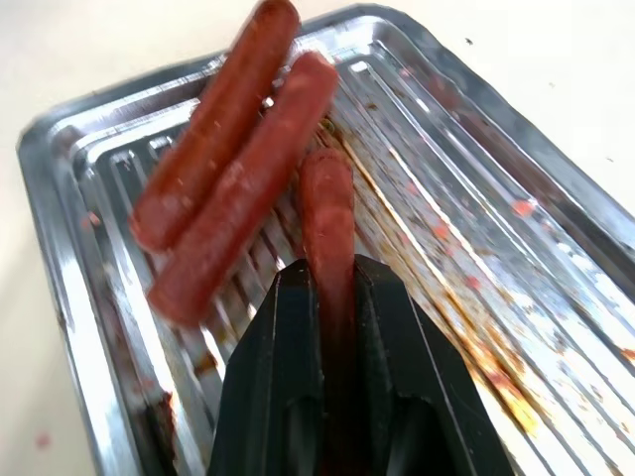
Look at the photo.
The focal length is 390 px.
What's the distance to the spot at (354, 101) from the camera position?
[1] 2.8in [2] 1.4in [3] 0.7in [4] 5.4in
4

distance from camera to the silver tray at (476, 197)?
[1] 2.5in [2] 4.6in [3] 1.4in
2

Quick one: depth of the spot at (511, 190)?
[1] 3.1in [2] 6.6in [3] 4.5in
3

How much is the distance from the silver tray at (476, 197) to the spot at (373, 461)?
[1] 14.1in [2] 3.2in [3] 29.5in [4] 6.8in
2

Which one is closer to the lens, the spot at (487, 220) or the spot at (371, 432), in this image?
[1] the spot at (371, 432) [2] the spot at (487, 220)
1

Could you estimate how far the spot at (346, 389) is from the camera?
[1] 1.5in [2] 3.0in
2

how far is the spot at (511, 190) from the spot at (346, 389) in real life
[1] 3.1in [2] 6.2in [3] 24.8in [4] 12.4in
1

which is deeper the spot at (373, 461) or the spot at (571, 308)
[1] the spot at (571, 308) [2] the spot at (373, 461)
1

